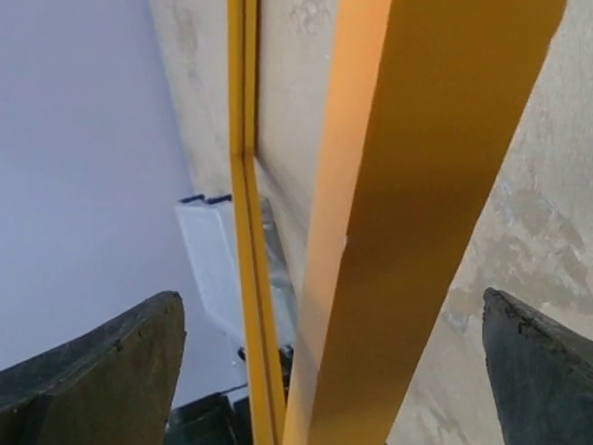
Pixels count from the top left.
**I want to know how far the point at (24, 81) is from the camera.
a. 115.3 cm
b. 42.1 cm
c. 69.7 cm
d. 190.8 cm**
c

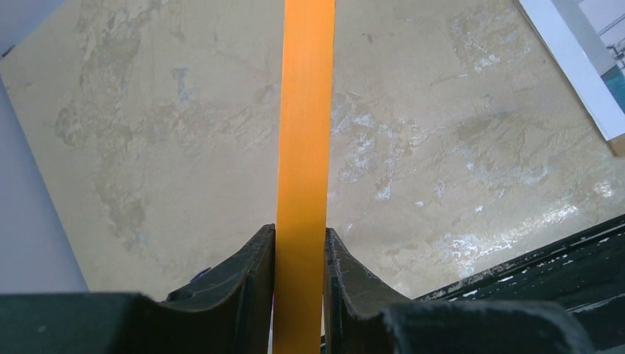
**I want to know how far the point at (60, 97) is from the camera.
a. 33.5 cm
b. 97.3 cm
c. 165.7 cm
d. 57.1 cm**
d

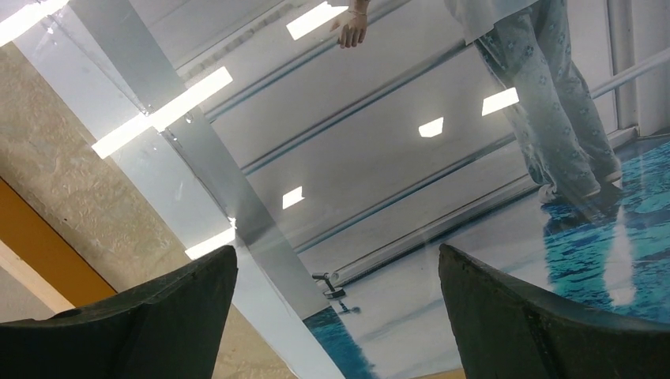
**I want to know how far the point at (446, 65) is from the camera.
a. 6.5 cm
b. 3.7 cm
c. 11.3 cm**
c

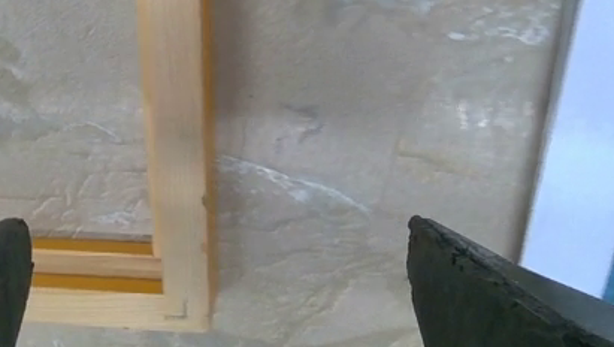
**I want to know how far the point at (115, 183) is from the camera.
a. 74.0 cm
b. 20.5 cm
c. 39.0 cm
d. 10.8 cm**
b

